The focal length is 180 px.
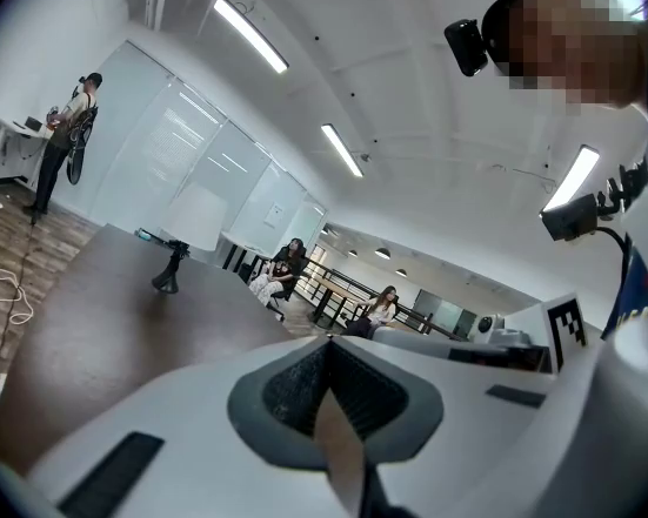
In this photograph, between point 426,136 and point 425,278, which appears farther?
point 425,278

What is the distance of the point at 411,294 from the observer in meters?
4.784

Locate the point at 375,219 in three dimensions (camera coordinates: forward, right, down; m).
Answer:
(3.765, 1.147, -0.886)

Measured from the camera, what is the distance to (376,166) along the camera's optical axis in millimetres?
3499

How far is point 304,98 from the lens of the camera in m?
2.449

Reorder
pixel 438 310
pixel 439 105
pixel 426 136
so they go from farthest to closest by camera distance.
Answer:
pixel 438 310 → pixel 426 136 → pixel 439 105

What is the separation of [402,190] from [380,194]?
0.526 metres

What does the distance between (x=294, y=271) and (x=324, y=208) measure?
2.336 m

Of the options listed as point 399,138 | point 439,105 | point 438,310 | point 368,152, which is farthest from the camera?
point 438,310

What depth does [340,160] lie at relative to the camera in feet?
11.909

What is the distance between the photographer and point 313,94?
7.565 ft

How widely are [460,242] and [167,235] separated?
4885 millimetres

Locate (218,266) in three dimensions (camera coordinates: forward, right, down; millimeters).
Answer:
(3014, -1956, 144)

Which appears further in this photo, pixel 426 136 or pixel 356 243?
pixel 356 243

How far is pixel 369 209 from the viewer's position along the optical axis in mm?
3920

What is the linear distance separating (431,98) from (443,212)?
206.3cm

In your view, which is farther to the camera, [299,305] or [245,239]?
[299,305]

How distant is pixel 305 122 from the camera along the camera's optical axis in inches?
117.77

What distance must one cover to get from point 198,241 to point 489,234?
12.744ft

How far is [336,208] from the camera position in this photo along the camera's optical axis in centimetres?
447.3

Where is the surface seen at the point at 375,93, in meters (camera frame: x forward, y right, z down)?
(1.995, 0.774, -2.510)

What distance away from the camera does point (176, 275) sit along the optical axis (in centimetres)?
62.7

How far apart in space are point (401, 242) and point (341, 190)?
2.215 meters
